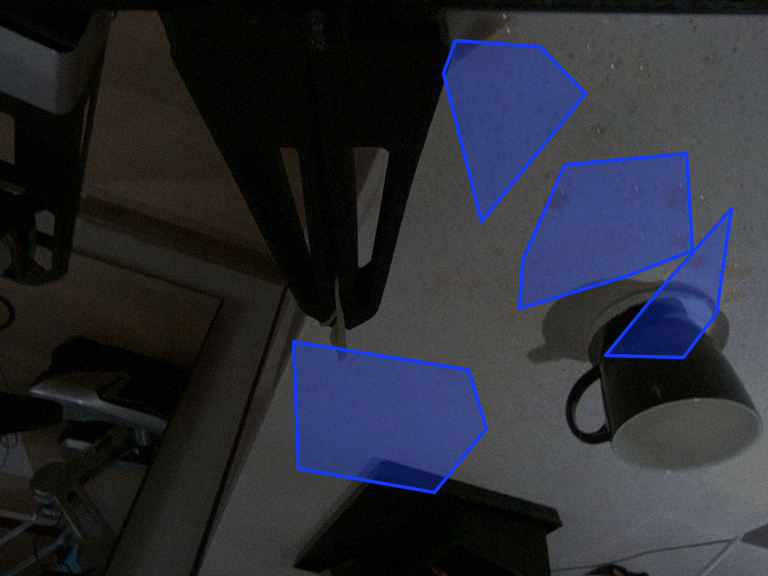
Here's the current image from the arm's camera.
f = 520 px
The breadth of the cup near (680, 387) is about 4.4 in.
